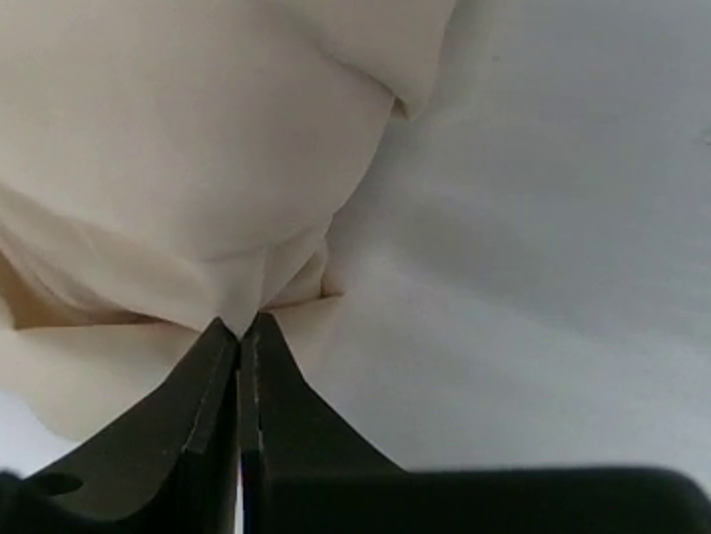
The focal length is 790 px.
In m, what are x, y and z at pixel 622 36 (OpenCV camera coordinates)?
(0.048, -0.042, 0.145)

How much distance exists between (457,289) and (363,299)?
0.080 ft

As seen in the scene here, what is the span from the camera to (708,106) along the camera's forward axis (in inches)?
5.66

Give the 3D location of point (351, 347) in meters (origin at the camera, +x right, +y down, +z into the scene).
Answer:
(-0.001, 0.020, 0.200)

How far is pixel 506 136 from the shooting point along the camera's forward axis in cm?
16.2

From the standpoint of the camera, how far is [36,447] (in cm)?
28.1

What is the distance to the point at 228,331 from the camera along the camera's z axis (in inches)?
5.18

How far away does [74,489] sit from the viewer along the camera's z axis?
0.07 metres

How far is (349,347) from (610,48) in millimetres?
93

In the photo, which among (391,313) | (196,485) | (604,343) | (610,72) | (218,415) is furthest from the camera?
(391,313)

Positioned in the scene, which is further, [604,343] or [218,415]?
[604,343]

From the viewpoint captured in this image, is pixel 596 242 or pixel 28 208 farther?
pixel 28 208

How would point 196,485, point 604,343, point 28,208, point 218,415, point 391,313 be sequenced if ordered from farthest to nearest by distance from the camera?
1. point 28,208
2. point 391,313
3. point 604,343
4. point 218,415
5. point 196,485

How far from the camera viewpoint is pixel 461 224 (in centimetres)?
17.3

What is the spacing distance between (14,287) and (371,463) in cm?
18.4

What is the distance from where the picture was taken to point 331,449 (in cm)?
8.4

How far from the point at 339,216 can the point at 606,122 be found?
64 millimetres

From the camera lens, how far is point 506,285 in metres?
0.17

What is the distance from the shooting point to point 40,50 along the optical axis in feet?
0.67

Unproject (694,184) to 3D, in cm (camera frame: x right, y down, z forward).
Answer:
(6.2, -1.5, 15.0)

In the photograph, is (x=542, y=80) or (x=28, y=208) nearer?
(x=542, y=80)

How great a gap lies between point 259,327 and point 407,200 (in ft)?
0.19

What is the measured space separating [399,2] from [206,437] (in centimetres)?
10.3
